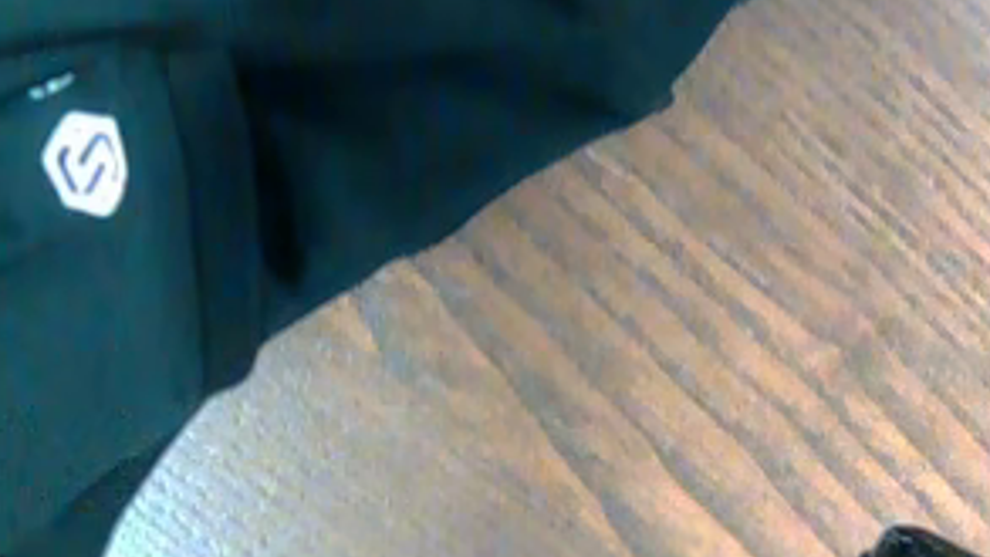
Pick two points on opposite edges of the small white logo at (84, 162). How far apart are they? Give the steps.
Real size ≈ 1.9 cm
Edges: (84, 113), (84, 210)
Size in the image = 210 − 113 = 97 px
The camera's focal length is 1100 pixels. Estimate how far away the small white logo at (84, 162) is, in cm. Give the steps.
Distance from the camera = focal length × real size / size in the image = 1100 × 1.9 / 97 = 21.5 cm
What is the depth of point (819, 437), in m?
0.265
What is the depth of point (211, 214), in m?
0.213
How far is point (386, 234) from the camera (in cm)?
24.0
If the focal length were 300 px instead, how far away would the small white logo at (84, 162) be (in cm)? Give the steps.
Distance from the camera = focal length × real size / size in the image = 300 × 1.9 / 97 = 5.9 cm
